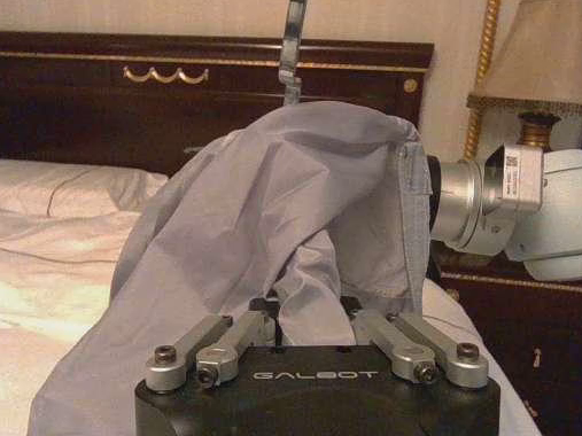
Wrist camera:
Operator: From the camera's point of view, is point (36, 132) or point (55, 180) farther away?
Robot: point (36, 132)
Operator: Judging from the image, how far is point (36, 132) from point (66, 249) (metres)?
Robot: 1.10 metres
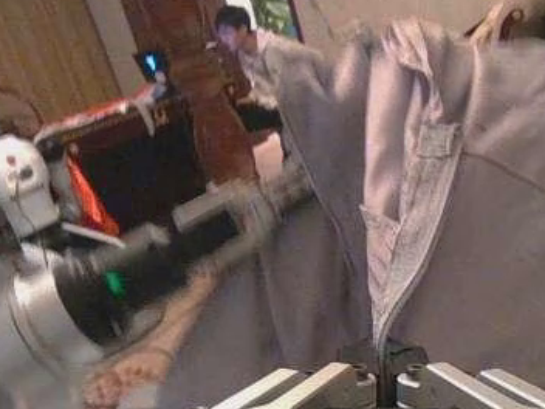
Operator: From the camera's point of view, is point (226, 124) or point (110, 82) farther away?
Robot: point (110, 82)
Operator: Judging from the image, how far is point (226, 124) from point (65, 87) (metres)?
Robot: 4.48 metres
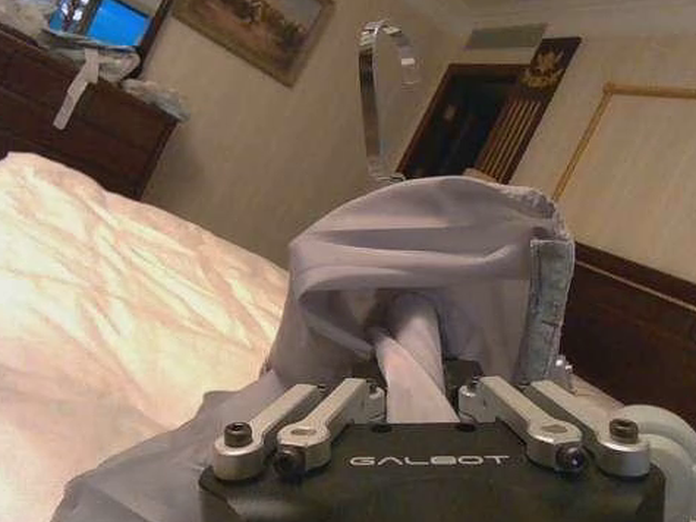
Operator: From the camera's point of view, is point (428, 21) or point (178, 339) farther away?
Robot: point (428, 21)
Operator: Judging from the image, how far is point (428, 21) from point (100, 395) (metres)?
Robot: 3.93 metres
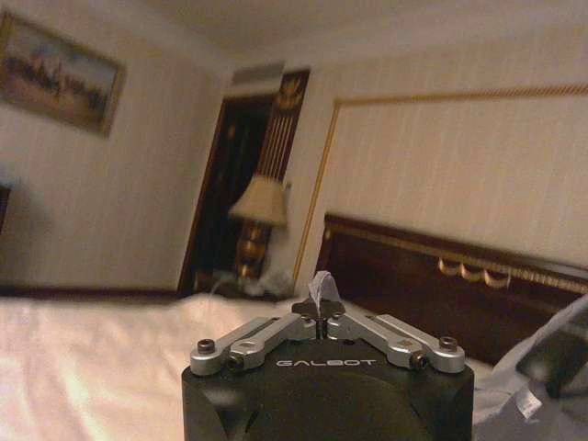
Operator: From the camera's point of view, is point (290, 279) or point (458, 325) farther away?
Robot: point (290, 279)
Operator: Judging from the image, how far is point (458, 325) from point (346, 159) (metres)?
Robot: 1.26 metres
